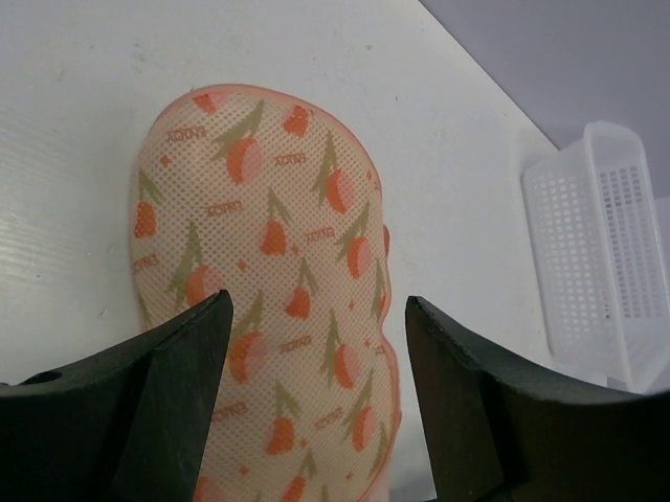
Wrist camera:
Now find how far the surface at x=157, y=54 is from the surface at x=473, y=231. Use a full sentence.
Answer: A straight line from the surface at x=473, y=231 to the surface at x=157, y=54 would be 38.1 cm long.
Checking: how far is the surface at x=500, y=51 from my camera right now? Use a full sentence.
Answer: The surface at x=500, y=51 lies at roughly 53.6 cm from the camera.
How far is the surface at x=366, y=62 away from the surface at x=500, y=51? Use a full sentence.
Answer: The real-world distance between the surface at x=366, y=62 and the surface at x=500, y=51 is approximately 24.0 cm.
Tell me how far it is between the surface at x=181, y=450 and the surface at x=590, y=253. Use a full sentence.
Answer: A straight line from the surface at x=181, y=450 to the surface at x=590, y=253 would be 54.6 cm long.
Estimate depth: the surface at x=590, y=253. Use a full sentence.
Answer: The range from the camera to the surface at x=590, y=253 is 50.9 cm.
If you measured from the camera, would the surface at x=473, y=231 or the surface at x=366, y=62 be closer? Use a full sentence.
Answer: The nearer to the camera, of the surface at x=473, y=231 and the surface at x=366, y=62, is the surface at x=366, y=62.
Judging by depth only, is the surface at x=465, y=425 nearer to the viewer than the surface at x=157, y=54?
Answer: yes
